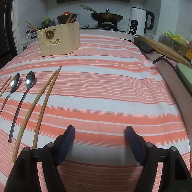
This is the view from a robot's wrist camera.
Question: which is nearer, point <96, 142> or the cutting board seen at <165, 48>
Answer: point <96, 142>

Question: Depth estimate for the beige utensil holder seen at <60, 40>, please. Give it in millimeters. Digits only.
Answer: 272

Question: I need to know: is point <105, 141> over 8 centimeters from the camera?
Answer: yep

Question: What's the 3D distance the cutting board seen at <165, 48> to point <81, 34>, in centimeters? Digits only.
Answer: 54.9

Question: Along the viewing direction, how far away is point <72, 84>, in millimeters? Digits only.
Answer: 189

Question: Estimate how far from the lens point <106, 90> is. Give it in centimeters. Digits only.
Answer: 17.5

